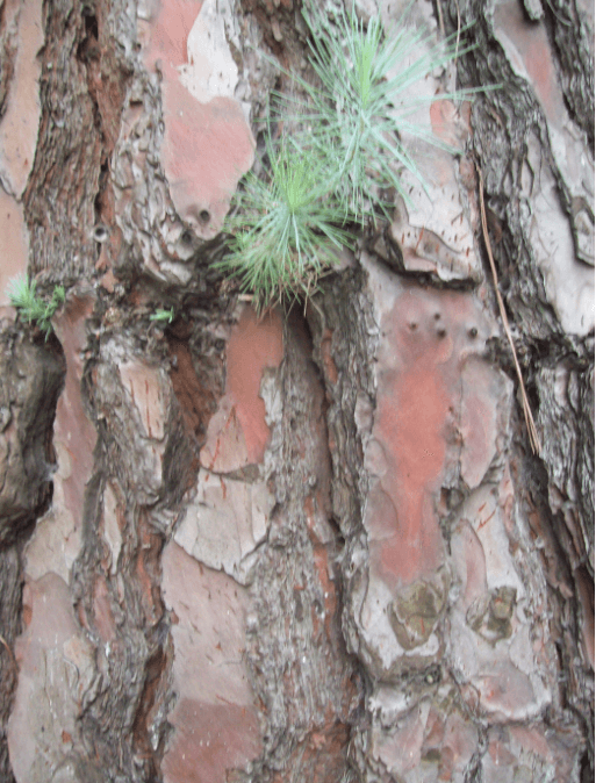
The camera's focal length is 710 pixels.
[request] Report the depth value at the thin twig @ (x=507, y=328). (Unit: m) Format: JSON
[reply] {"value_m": 0.441}
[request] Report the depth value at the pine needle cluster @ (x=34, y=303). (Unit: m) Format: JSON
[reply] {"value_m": 0.467}
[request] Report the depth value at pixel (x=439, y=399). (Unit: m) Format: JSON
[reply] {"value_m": 0.428}
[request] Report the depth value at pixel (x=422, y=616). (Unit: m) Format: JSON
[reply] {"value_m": 0.421}
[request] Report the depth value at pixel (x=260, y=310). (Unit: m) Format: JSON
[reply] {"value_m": 0.448}
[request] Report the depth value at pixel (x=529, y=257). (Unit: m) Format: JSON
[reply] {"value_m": 0.438}
